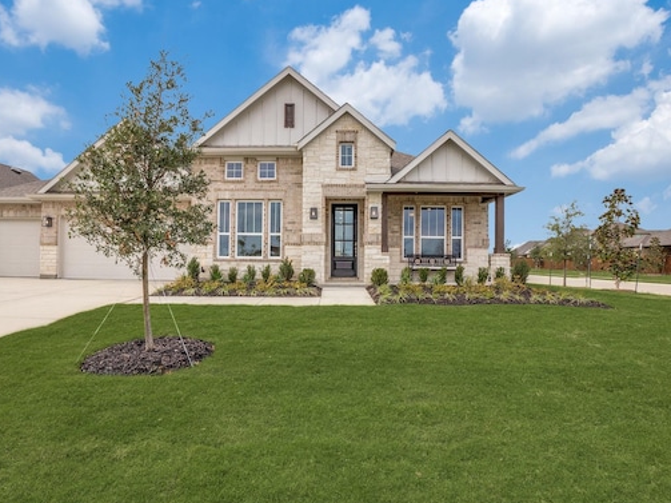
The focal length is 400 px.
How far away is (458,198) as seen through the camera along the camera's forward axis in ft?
50.3

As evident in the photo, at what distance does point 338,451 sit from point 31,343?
225 inches

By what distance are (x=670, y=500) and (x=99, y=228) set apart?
21.2 ft

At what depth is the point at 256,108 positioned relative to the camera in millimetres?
15572

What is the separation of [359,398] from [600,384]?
302 centimetres

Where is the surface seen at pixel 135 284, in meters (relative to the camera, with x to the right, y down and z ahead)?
(-7.56, 1.25, 14.90)

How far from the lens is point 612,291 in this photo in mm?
14718

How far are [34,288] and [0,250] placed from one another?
272 inches

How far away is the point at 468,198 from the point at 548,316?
7390mm

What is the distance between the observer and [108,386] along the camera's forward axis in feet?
15.1

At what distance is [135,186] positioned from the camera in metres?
5.27

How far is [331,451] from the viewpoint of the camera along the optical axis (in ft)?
10.8

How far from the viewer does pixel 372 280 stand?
1396 cm

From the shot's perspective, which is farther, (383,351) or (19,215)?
(19,215)

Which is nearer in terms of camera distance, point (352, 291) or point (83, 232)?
point (83, 232)

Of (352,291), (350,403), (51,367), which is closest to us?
(350,403)

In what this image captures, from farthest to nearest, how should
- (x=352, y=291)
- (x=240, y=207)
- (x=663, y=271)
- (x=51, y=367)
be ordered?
1. (x=663, y=271)
2. (x=240, y=207)
3. (x=352, y=291)
4. (x=51, y=367)

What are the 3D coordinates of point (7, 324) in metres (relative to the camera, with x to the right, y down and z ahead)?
(-6.28, 1.40, 7.51)

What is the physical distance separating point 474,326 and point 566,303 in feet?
15.5

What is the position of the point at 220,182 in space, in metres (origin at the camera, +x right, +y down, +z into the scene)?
(-4.45, -2.69, 15.35)

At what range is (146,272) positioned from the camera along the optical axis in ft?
19.1

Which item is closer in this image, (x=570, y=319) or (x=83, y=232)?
(x=83, y=232)

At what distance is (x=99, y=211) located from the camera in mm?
5258
